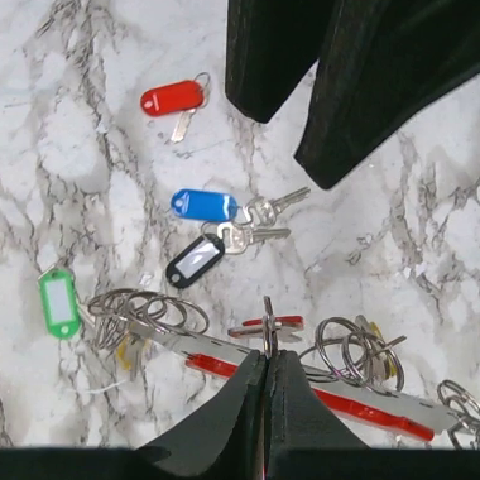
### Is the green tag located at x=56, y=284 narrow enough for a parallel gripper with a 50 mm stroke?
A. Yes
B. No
A

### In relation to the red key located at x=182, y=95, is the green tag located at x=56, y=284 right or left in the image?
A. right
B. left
B

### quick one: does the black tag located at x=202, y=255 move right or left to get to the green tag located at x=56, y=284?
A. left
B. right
A

